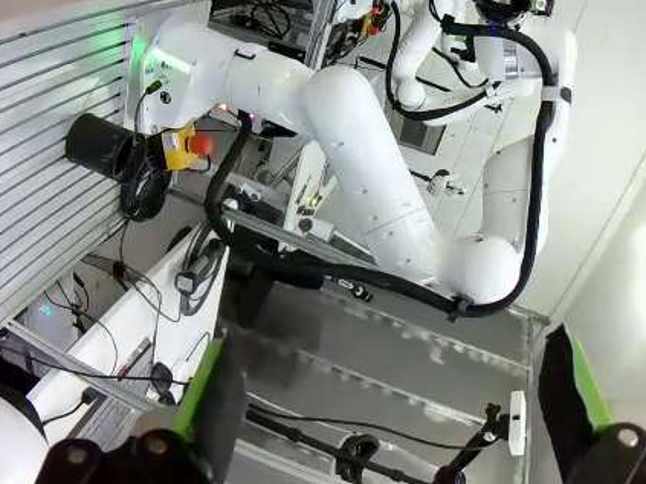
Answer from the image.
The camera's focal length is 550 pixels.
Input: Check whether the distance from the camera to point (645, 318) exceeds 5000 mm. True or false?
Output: False.
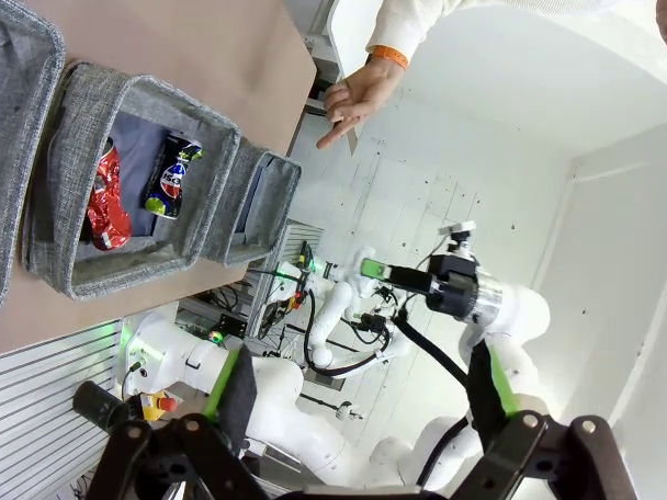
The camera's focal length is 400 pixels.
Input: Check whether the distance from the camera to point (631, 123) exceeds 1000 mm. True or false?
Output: True.
